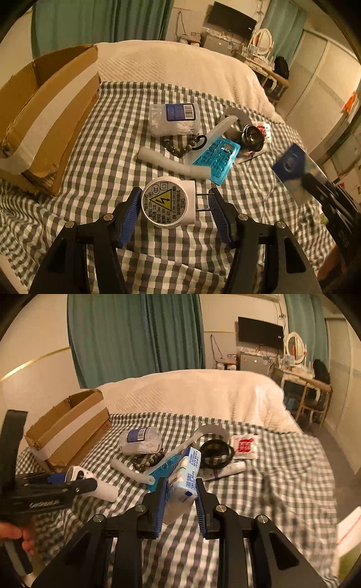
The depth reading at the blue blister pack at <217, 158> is 240 mm.
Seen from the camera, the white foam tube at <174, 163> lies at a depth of 222 mm.
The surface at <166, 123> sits 225 mm from the camera.
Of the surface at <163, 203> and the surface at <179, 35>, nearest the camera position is the surface at <163, 203>.
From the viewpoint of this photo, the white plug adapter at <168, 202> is 95 mm away.
